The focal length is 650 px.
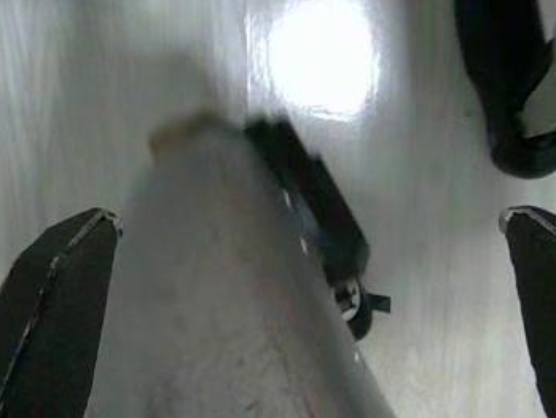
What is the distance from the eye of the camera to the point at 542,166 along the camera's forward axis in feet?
1.844

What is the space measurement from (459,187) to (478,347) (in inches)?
6.19

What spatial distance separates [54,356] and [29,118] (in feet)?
1.708

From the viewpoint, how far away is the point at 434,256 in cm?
60.8

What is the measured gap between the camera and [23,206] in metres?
0.574

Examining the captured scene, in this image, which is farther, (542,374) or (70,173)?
(70,173)

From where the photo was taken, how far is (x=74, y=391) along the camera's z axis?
90 mm

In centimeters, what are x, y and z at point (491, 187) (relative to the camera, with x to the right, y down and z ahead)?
(19.5, -2.0, 59.8)

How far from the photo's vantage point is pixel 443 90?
577mm

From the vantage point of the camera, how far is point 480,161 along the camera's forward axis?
593 mm

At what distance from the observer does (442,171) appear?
0.589 m

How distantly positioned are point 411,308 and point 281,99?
0.231 meters

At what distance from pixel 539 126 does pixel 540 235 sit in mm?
457

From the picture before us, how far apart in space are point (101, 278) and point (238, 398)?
4.0cm

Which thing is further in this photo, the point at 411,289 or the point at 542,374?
the point at 411,289

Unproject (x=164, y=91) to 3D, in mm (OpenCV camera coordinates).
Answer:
(-99, -102, 561)

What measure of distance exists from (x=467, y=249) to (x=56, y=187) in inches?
14.83

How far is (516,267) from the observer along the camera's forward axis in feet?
0.370

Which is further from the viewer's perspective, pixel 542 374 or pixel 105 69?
pixel 105 69

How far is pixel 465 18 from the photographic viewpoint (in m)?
0.555

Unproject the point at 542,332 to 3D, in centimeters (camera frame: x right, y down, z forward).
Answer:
(4.1, 1.9, 10.2)
